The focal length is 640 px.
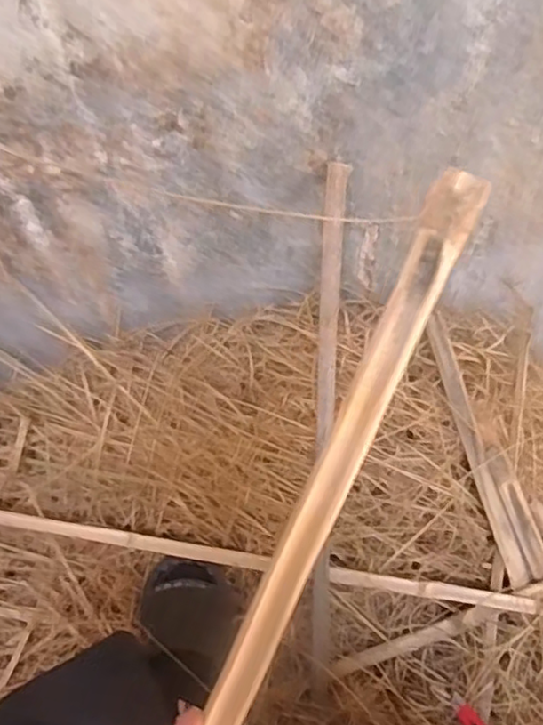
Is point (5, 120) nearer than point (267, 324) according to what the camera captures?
Yes

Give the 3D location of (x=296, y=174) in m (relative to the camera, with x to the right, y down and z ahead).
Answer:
(0.034, -0.213, 0.826)

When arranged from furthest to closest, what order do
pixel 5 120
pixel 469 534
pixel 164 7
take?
pixel 469 534 → pixel 5 120 → pixel 164 7

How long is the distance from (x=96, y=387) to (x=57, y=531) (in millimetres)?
208

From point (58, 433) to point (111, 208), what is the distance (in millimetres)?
335

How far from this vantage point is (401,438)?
2.845ft

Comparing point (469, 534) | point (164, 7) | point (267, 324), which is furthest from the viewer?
point (267, 324)

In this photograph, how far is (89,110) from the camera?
2.476 ft

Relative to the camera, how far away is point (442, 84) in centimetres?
75.3

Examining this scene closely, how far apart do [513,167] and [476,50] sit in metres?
0.154

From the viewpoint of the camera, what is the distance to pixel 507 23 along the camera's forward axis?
0.709 metres

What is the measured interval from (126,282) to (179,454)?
0.242m

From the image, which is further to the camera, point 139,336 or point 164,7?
point 139,336

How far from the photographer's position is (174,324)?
985mm

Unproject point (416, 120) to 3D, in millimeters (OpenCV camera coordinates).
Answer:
(169, -264, 783)

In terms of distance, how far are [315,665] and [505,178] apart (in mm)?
667

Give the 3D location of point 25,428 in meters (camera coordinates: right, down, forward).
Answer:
(-0.354, 0.106, 0.970)

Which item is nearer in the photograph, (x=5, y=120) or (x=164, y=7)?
(x=164, y=7)

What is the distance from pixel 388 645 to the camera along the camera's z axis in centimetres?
79.2

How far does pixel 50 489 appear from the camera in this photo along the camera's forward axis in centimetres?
95.7

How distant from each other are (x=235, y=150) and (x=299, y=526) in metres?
0.567

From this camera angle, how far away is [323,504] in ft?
1.093

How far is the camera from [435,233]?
33.6cm
